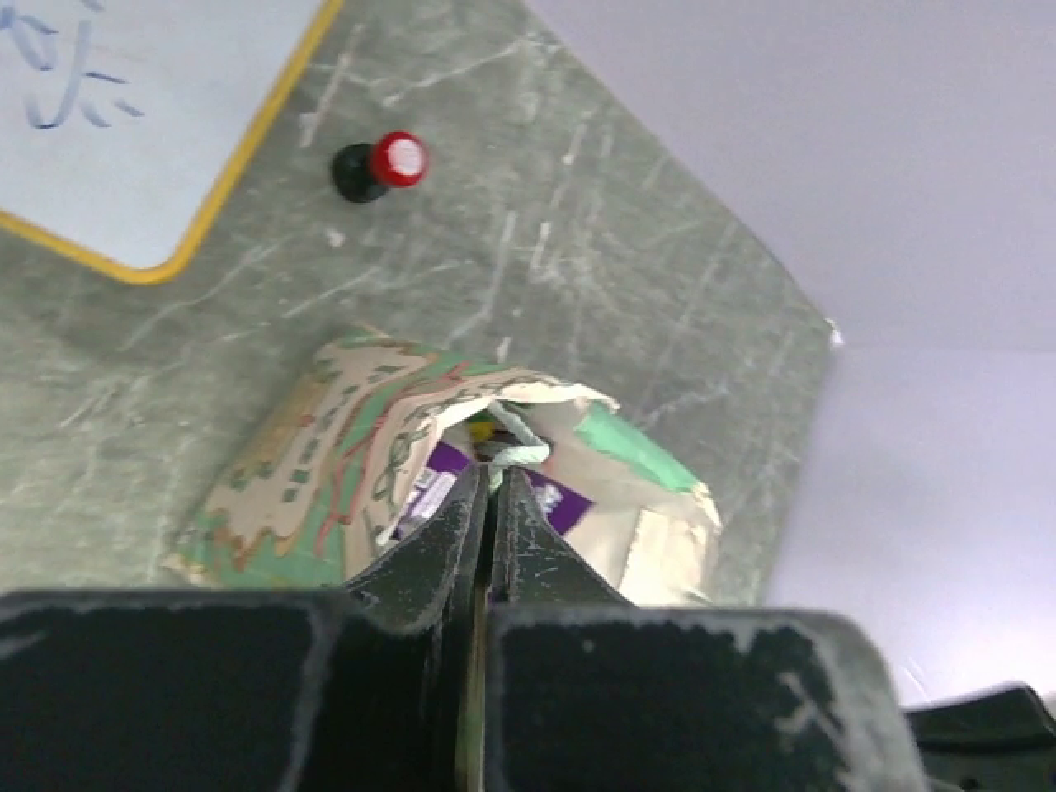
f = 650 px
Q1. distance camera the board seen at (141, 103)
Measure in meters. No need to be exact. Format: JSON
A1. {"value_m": 0.29}

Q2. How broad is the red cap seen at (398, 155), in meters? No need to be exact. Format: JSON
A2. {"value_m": 0.04}

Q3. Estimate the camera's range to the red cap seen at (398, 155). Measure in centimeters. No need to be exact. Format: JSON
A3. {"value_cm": 42}

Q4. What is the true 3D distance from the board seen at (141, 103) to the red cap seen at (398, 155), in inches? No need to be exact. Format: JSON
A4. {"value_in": 6}

